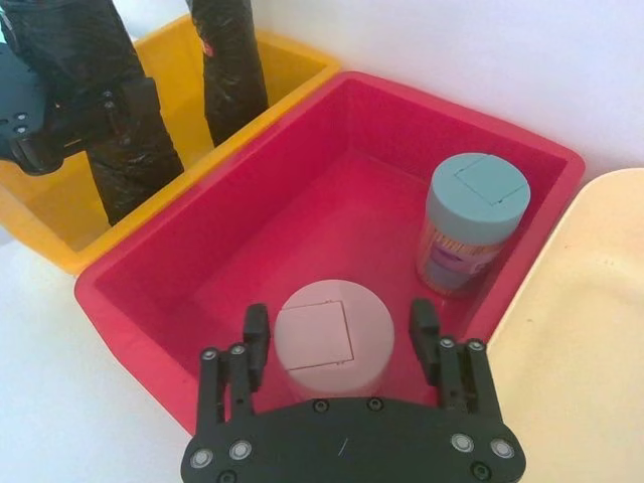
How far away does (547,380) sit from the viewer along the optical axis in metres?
0.224

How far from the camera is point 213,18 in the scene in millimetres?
255

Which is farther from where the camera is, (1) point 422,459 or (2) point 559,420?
(2) point 559,420

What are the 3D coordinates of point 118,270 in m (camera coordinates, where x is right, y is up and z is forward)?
(-0.106, -0.015, 0.202)

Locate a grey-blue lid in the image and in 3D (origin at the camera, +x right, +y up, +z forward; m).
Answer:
(478, 192), at (0.077, 0.024, 0.197)

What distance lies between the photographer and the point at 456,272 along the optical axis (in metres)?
0.226

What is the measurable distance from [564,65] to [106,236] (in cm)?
27.2

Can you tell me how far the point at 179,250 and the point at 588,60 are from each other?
0.253 meters

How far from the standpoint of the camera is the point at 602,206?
0.224 metres

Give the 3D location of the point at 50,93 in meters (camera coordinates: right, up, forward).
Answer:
(-0.140, 0.076, 0.200)

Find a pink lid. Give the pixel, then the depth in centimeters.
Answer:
(332, 337), 16.2 centimeters

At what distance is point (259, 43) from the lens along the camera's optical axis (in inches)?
12.90

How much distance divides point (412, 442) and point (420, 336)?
57mm

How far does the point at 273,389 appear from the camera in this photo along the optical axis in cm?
22.6

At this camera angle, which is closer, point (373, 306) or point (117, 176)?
point (373, 306)

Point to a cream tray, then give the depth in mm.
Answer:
(584, 333), 237 mm

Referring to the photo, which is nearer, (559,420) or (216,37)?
(559,420)

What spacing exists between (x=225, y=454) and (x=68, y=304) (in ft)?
0.734

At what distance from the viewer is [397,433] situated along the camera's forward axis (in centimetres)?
10.4

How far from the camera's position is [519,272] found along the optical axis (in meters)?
0.183
